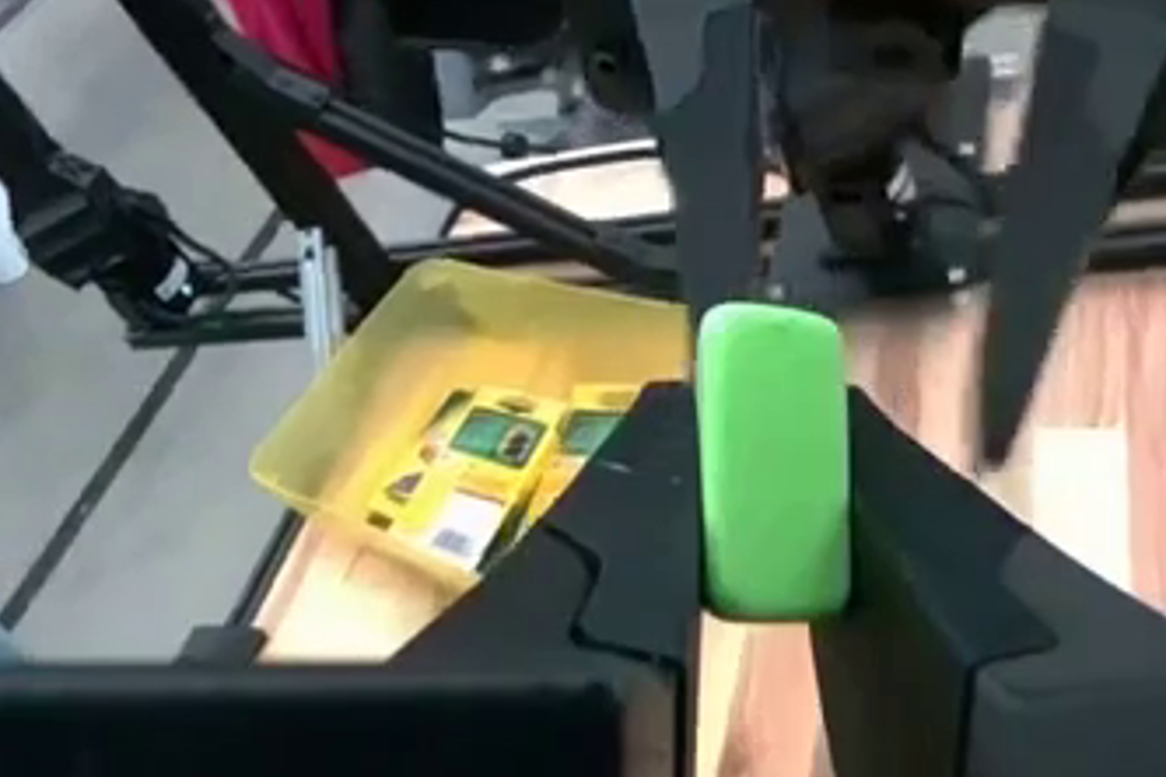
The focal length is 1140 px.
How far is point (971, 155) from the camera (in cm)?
70.6
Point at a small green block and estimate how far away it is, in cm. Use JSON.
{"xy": [772, 456], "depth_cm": 8.0}
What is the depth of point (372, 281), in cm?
80.1
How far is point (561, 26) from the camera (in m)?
0.195
